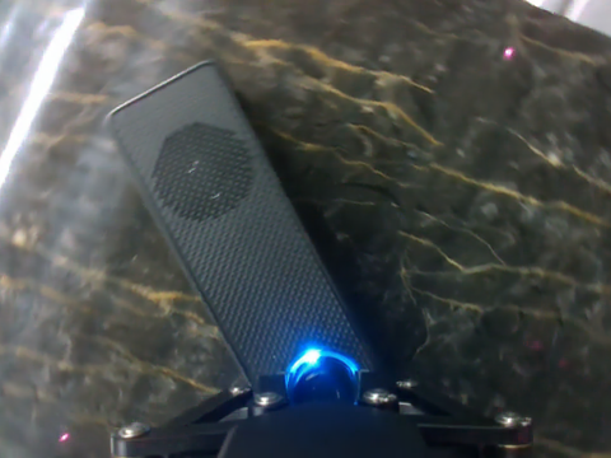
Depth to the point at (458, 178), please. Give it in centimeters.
I'd estimate 30.7 centimeters.
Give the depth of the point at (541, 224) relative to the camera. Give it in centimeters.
Depth: 30.6 centimeters.
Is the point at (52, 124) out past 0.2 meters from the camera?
yes
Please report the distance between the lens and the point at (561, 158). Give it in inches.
11.9 inches, roughly.
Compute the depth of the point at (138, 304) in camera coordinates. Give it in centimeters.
Roughly 32.5 centimeters.
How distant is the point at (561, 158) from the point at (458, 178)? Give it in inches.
roughly 2.2 inches
